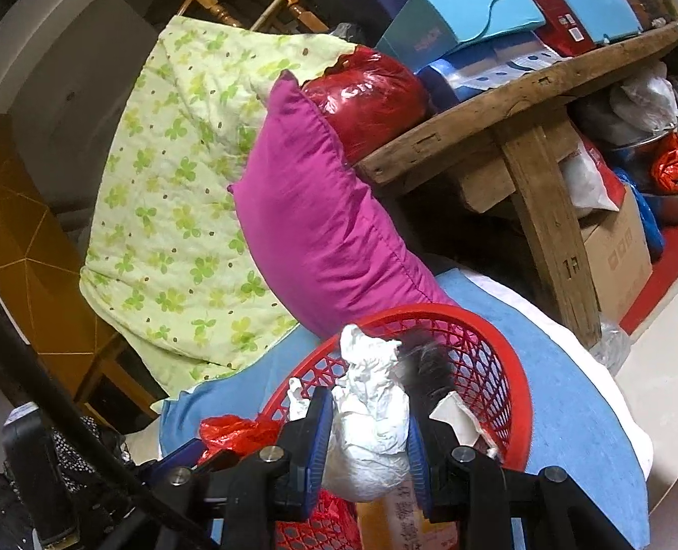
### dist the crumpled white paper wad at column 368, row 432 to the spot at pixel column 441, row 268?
about 0.553 metres

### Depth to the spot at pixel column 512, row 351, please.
about 0.156 metres

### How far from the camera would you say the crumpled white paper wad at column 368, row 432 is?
about 0.107 metres

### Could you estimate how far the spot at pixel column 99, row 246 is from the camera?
about 1.101 metres

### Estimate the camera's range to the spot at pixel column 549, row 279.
about 0.443 metres

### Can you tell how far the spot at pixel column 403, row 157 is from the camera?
about 0.339 metres

